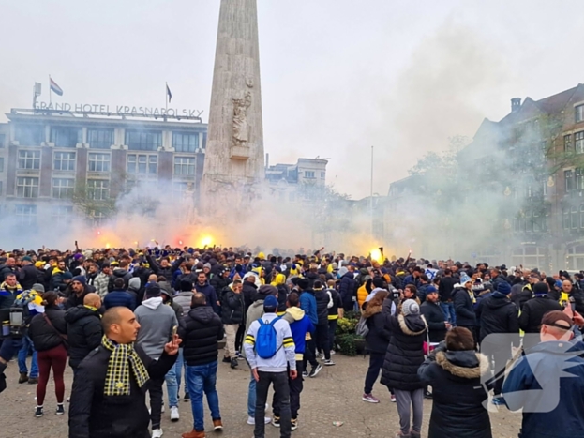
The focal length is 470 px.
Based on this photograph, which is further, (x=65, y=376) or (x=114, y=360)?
(x=65, y=376)

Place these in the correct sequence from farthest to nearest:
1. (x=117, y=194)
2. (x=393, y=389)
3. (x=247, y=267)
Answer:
(x=117, y=194), (x=247, y=267), (x=393, y=389)

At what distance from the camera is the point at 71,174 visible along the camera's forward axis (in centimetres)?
5168

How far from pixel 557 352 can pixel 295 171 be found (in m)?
62.2

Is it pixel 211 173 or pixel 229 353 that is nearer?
pixel 229 353

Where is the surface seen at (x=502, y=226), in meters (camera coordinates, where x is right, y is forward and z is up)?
(14.88, 32.84, -0.53)

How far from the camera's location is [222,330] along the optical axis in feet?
20.3

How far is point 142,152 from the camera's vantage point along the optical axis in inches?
2056

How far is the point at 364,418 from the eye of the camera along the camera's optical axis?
666cm

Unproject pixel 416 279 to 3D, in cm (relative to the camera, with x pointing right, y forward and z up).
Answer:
(314, 1175, -153)

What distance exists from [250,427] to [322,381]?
8.40 feet

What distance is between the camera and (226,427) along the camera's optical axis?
6.33m

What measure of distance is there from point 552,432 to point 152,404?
14.8ft

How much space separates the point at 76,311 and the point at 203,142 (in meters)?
48.5

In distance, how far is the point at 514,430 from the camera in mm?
6346

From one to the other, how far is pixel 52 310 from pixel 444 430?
5.30 m

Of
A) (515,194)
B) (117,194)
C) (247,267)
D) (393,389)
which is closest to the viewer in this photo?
(393,389)

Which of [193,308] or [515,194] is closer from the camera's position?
[193,308]

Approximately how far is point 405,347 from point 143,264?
8.93 m

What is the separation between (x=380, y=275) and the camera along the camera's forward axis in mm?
11586

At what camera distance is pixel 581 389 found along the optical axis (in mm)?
3259

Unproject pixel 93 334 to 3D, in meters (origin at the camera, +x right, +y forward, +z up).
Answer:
(-2.46, 5.83, -1.43)

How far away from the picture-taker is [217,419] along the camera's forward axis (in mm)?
6097
